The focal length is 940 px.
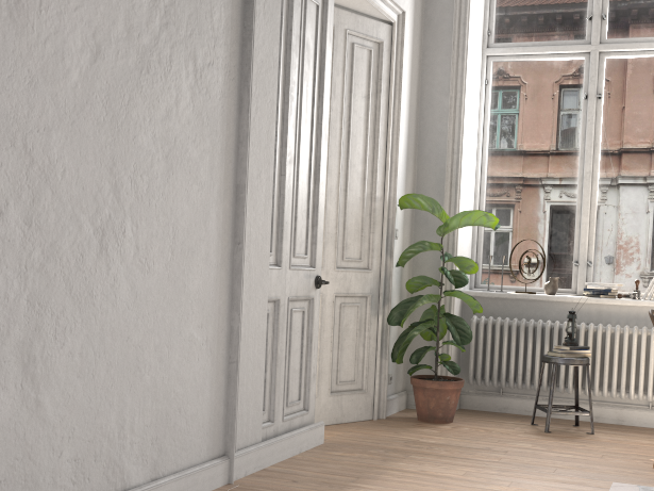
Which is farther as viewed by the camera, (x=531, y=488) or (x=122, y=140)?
(x=531, y=488)

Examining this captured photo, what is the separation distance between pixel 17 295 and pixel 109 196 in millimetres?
621

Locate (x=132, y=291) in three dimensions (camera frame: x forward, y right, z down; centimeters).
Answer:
(381, -78, 19)

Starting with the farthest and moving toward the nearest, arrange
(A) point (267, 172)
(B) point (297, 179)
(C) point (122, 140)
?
(B) point (297, 179) > (A) point (267, 172) > (C) point (122, 140)

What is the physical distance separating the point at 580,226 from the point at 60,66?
500cm

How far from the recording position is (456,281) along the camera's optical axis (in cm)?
658

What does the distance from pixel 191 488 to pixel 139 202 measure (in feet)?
4.40

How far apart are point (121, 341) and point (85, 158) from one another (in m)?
0.74

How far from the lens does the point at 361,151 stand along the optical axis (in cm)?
658

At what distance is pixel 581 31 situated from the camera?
24.5 ft

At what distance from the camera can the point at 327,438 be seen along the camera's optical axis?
232 inches

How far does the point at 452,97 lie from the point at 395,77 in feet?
2.24

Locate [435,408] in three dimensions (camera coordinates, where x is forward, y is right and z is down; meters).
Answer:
(6.64, 0.77, 1.16)

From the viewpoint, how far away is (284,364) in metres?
5.26

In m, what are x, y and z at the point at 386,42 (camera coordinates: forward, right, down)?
(6.71, 0.42, -1.42)

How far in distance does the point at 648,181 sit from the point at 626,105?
24.0 inches

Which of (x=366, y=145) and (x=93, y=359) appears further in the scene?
(x=366, y=145)

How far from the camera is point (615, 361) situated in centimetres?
686

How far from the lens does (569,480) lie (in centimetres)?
497

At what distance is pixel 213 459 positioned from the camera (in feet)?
14.7

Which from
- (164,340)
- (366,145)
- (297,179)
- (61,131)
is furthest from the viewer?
(366,145)

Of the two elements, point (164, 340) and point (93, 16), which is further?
point (164, 340)

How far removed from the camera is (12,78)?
10.3 ft
